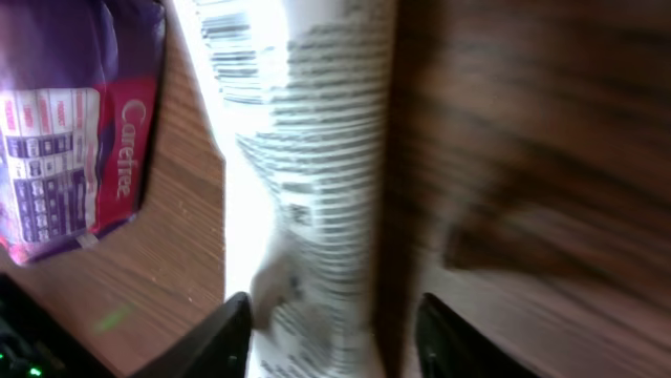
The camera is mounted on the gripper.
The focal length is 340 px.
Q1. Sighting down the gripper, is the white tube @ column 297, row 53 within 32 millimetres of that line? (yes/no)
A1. no

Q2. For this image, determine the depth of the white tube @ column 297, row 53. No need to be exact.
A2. 76 millimetres

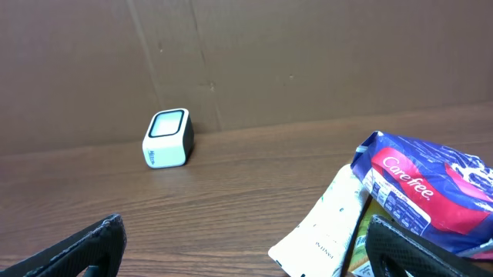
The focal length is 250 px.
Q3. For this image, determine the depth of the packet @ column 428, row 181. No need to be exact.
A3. 201 millimetres

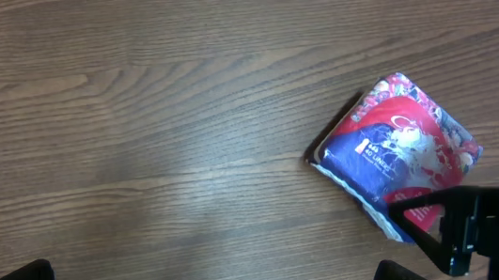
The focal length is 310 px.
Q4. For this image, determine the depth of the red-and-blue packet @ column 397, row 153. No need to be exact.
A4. 299 millimetres

